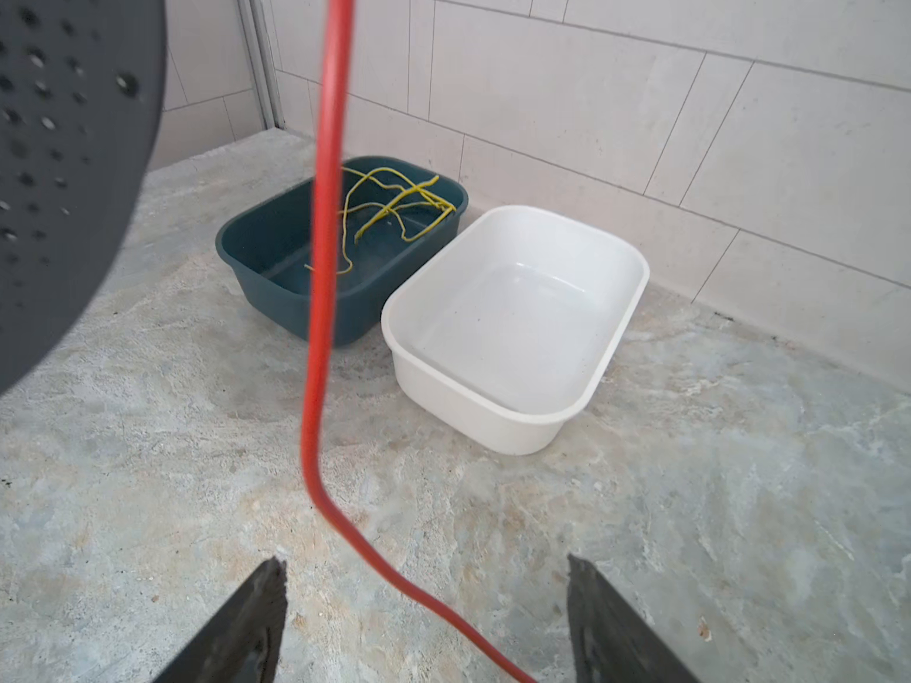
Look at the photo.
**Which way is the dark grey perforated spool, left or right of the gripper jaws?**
left

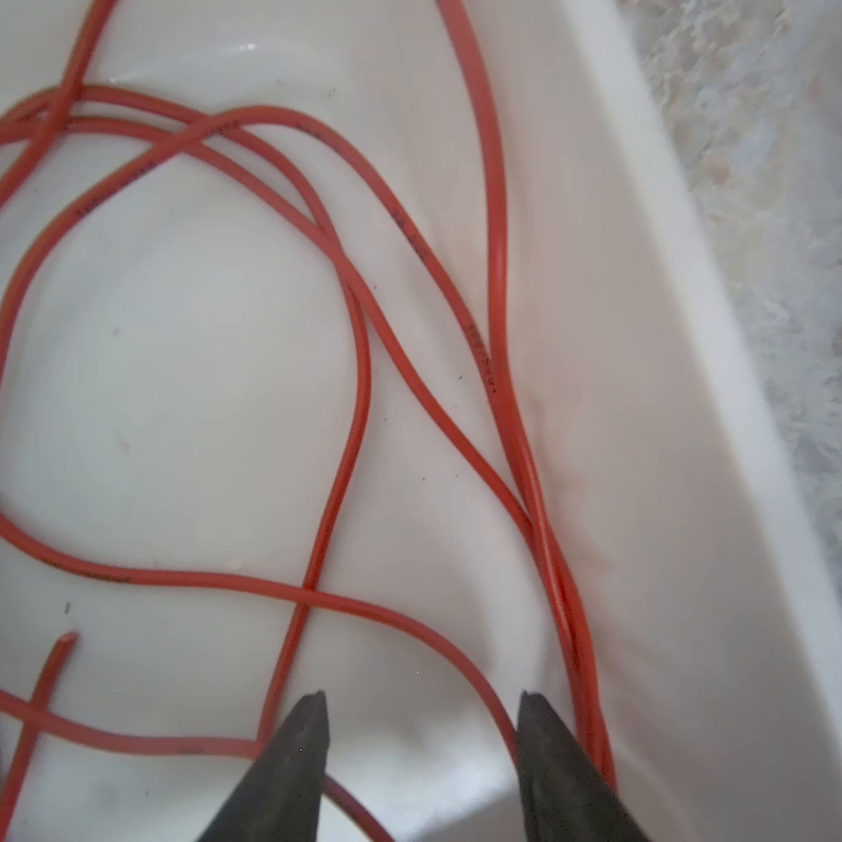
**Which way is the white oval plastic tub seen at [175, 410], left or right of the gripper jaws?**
left

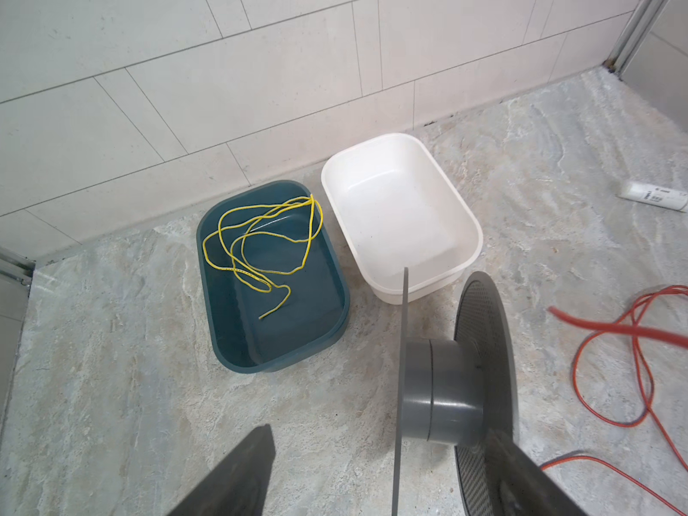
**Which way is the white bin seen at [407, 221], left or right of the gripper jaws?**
right

